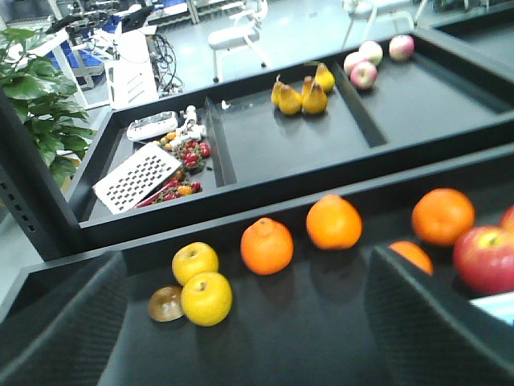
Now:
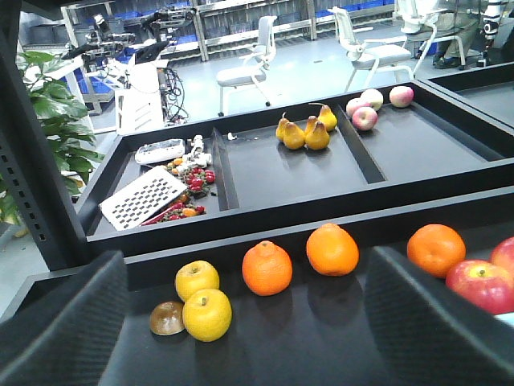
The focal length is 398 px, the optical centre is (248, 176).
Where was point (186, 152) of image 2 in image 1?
[179, 125]
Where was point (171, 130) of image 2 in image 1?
[162, 103]
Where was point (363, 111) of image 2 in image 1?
[362, 68]
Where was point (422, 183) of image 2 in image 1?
[426, 144]
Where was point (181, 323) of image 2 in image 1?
[181, 309]
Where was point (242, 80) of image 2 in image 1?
[234, 42]
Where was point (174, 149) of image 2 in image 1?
[166, 122]
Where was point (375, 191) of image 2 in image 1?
[377, 157]
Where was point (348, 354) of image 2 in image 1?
[355, 331]
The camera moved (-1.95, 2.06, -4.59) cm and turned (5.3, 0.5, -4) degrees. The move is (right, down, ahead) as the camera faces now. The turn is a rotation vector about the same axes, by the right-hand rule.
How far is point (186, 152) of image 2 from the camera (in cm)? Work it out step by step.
In image 1: (179, 125)
Lens distortion: small
With the camera's turn undone = (179, 125) rotated by (-5.3, -0.5, 4) degrees = (178, 157)
Parallax in x = 178 - 186 = -8 px, too small to triangulate
Depth ≈ 138.2 cm
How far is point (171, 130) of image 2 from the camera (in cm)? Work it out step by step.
In image 1: (162, 103)
Lens distortion: small
With the camera's turn undone = (162, 103) rotated by (-5.3, -0.5, 4) degrees = (163, 135)
Parallax in x = 163 - 171 = -8 px, too small to triangulate
Depth ≈ 146.9 cm
